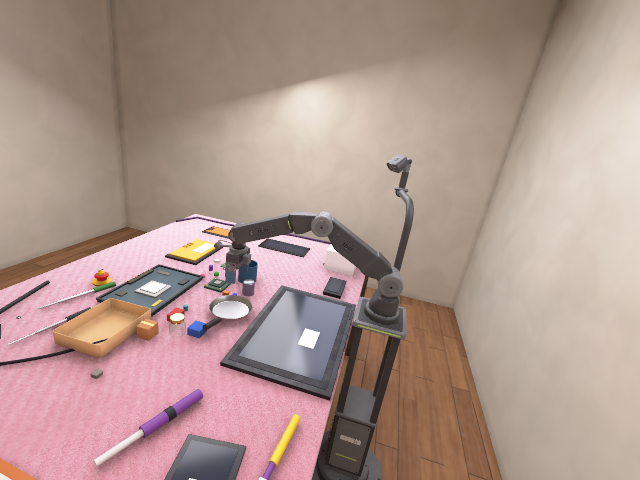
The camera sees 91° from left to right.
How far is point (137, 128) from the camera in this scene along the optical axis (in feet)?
11.12

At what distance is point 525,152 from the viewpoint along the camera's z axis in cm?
226.1

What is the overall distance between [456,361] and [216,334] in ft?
6.50

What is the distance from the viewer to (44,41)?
2.58m

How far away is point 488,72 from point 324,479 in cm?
292.5

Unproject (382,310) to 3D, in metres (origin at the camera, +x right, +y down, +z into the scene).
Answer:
(0.223, 0.251, 1.126)

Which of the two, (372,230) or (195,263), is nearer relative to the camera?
(195,263)

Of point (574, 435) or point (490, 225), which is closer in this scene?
point (574, 435)

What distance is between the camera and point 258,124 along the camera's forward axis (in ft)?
10.03

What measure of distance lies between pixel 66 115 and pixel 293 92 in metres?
2.08

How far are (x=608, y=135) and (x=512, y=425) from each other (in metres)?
1.46

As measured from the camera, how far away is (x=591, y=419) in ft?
3.70

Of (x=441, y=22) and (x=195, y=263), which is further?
(x=441, y=22)

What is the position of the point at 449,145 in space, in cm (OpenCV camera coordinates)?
(111.2, -81.2, 271.1)

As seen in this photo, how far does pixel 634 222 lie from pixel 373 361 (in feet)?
5.42

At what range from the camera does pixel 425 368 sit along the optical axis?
228.6cm

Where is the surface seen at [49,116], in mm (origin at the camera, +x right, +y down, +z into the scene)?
(-2350, -1073, 2743)

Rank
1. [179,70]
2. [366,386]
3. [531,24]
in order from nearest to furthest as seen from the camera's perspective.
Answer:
1. [366,386]
2. [531,24]
3. [179,70]

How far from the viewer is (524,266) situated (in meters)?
1.89

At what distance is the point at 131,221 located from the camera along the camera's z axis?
3.80m

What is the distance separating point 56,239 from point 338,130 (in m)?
2.89

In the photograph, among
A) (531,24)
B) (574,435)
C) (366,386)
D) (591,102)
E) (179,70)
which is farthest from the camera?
(179,70)

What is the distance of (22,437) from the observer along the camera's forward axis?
73.4 cm
